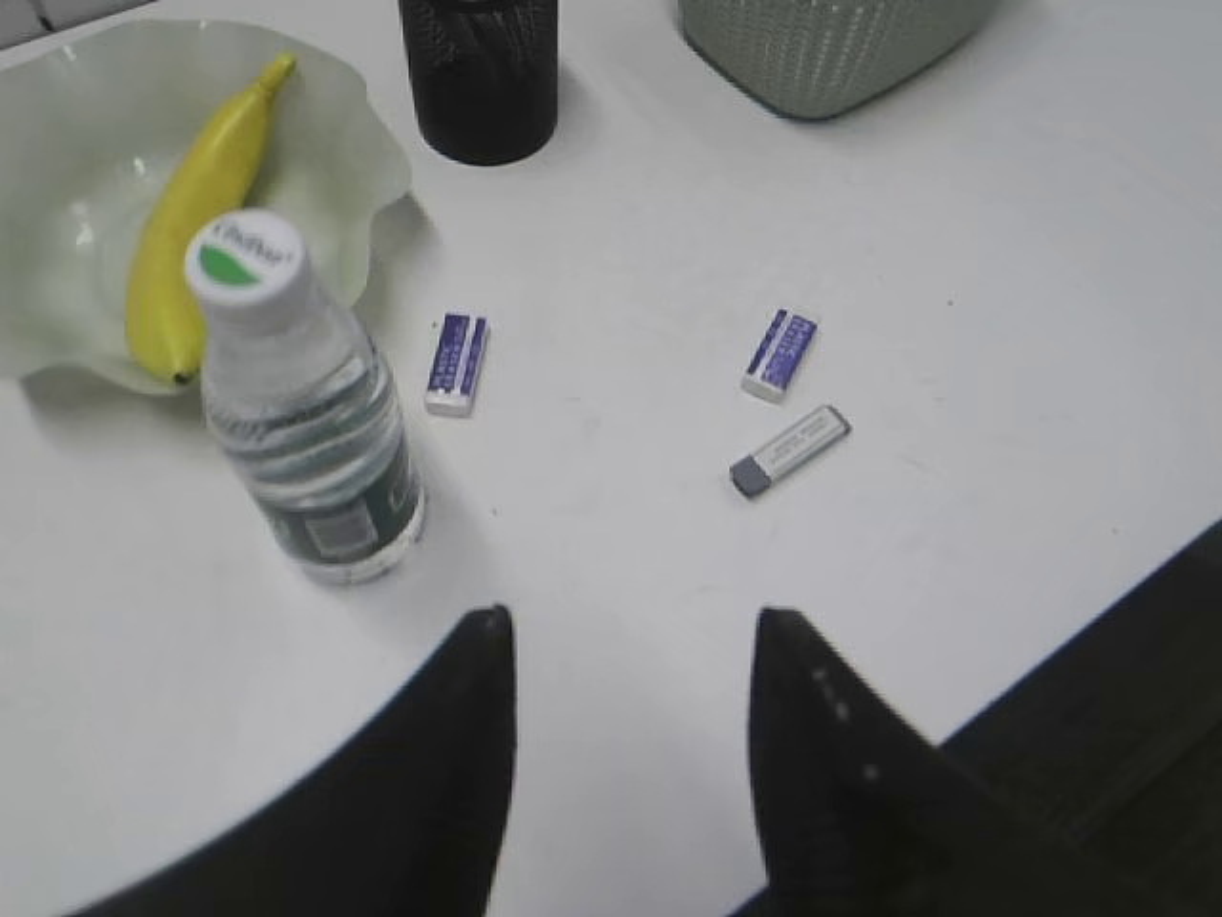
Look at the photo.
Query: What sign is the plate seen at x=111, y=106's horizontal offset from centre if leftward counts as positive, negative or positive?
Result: positive
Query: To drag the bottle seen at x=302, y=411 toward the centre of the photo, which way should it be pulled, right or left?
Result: right
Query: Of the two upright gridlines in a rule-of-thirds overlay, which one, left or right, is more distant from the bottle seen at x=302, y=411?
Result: right
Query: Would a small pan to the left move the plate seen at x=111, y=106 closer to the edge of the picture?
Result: no
